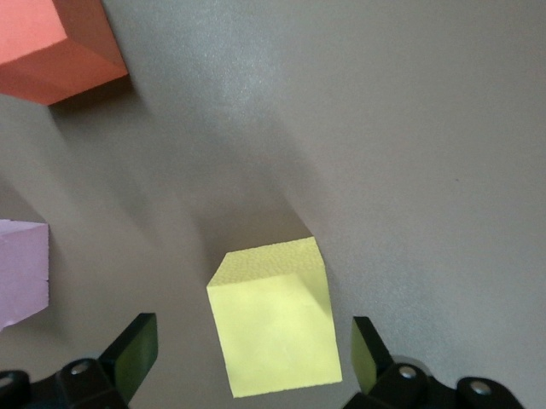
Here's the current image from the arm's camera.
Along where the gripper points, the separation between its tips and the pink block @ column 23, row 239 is 4.5 cm.
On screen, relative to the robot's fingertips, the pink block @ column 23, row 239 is higher.
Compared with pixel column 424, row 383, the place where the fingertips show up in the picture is higher.
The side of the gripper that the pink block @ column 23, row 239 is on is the left.
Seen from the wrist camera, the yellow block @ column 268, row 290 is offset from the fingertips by 0.7 cm right.
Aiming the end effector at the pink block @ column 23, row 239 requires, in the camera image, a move up.
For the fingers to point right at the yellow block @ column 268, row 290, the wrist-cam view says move up.
